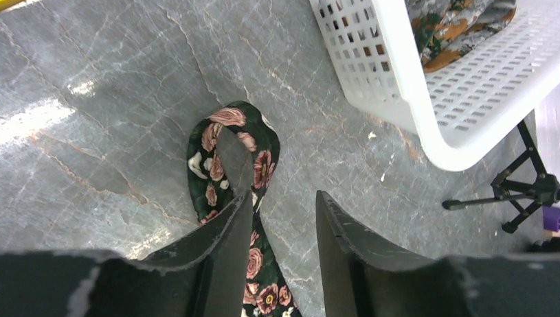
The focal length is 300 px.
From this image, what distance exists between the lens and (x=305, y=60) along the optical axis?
0.763 feet

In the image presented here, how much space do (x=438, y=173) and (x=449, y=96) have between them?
142 mm

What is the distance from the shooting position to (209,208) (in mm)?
203

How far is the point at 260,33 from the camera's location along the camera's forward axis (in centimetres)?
21.1

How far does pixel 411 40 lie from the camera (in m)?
0.138

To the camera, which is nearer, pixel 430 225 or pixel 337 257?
pixel 337 257

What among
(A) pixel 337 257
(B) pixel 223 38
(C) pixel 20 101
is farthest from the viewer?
(B) pixel 223 38

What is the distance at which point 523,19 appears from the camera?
291 millimetres

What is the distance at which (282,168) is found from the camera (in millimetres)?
237

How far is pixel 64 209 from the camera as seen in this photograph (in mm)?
170

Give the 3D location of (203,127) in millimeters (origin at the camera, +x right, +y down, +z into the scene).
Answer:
(-49, -20, 191)

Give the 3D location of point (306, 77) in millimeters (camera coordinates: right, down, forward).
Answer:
(21, -64, 235)

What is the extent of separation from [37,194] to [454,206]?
0.388 metres

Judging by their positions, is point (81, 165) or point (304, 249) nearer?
point (81, 165)

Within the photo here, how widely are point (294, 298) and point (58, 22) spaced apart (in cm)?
25.8

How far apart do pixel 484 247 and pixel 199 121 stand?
1.490ft

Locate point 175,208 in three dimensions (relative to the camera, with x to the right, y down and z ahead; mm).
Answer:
(-70, 34, 201)

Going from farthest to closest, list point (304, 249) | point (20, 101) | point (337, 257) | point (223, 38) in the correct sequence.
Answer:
point (304, 249) → point (223, 38) → point (20, 101) → point (337, 257)

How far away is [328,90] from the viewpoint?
248mm

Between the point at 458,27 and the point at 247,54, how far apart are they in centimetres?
20.5

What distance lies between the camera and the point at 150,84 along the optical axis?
0.599 feet

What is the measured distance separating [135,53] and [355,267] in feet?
0.571
